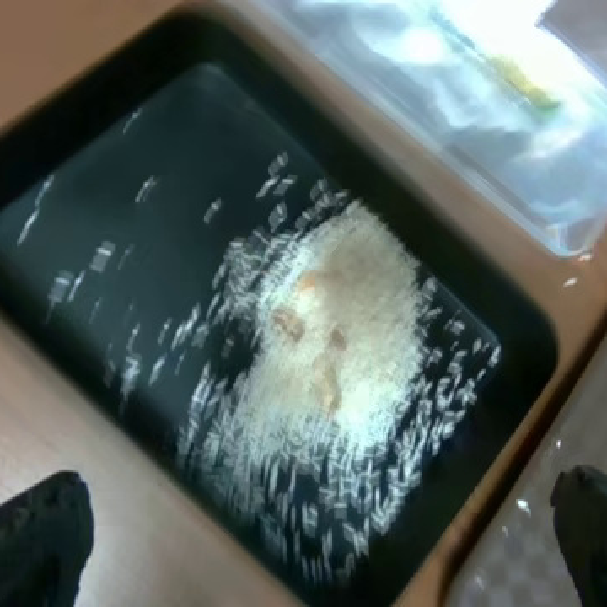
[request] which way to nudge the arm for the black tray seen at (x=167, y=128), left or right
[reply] Left, I think.
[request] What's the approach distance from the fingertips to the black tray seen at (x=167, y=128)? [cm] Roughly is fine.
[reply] 24 centimetres ahead.
